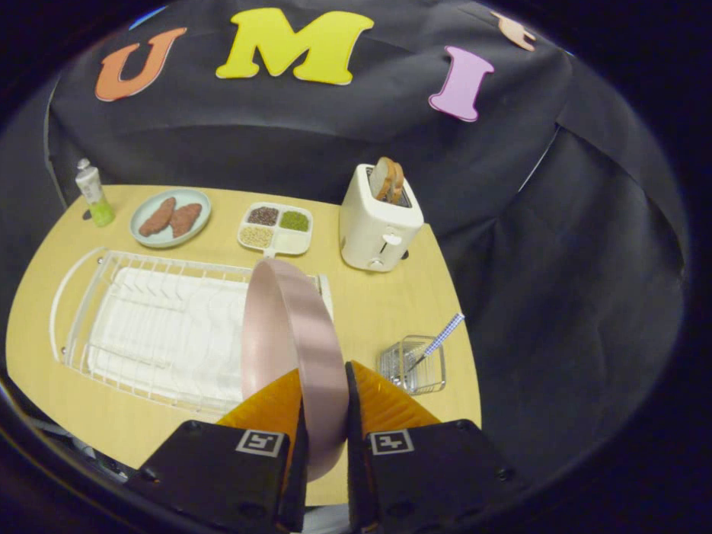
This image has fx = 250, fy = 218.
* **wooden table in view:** yes
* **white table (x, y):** no white table in view
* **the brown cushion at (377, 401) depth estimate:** no brown cushion in view
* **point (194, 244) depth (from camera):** 447 millimeters
